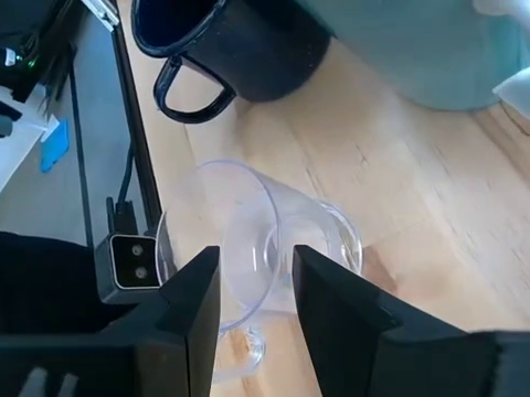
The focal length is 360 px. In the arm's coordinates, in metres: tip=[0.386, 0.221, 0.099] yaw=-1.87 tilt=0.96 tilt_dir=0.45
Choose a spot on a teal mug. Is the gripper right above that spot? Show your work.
Teal mug: pixel (458, 51)
Where the gripper would land: (389, 278)
Offset right in the image ≈ 0.056 m
Offset up in the image ≈ 0.065 m
Image right, in the arm's axes = (cos(yaw), sin(yaw)) = (cos(-1.87), sin(-1.87)) = (-0.295, -0.956)
Image up, in the arm's axes = (-sin(yaw), cos(yaw)) = (0.956, -0.295)
Move = offset right × image right + offset up × image up = 0.056 × (-0.295, -0.956) + 0.065 × (0.956, -0.295) = (0.046, -0.073) m
New position = tip + move = (0.386, 0.221) + (0.046, -0.073) = (0.432, 0.148) m
Length of the move = √(0.046² + (-0.073)²) = 0.086 m
Lined up (within 0.02 m)? 0.086 ≥ 0.02, so no
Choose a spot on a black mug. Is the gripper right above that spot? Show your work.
Black mug: pixel (253, 43)
Where the gripper would land: (389, 278)
Offset right in the image ≈ -0.032 m
Offset up in the image ≈ 0.121 m
Image right, in the arm's axes = (cos(yaw), sin(yaw)) = (cos(-1.87), sin(-1.87)) = (-0.295, -0.956)
Image up, in the arm's axes = (-sin(yaw), cos(yaw)) = (0.956, -0.295)
Move = offset right × image right + offset up × image up = -0.032 × (-0.295, -0.956) + 0.121 × (0.956, -0.295) = (0.125, -0.005) m
New position = tip + move = (0.386, 0.221) + (0.125, -0.005) = (0.511, 0.216) m
Length of the move = √(0.125² + (-0.005)²) = 0.125 m
Lined up (within 0.02 m)? 0.125 ≥ 0.02, so no
